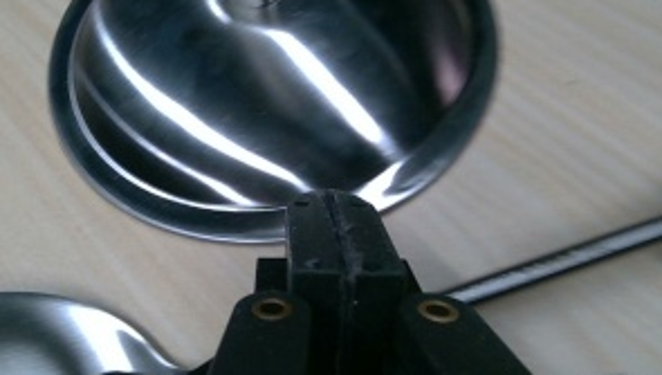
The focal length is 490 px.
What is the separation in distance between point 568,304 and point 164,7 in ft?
0.49

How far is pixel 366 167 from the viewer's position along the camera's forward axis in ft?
0.46

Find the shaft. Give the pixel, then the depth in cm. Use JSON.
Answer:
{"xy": [577, 250], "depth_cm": 12.9}

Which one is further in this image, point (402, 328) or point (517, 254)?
point (517, 254)

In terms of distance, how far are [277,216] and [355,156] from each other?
0.092 ft

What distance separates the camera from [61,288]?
0.13m

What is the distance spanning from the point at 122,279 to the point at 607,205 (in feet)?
0.43

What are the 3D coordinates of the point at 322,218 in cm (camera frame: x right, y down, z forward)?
(-0.2, 0.6, 9.1)

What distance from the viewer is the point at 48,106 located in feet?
0.50

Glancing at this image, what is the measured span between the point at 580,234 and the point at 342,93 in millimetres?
74

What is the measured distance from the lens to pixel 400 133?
0.14 meters

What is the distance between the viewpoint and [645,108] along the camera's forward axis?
5.91 inches

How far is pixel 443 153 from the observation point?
143 mm

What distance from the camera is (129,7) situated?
161mm

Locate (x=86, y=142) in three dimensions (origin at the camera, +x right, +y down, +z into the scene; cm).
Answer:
(-7.6, -1.4, 14.4)

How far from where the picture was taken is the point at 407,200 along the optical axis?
0.452 feet

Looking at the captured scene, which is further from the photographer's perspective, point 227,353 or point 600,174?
point 600,174
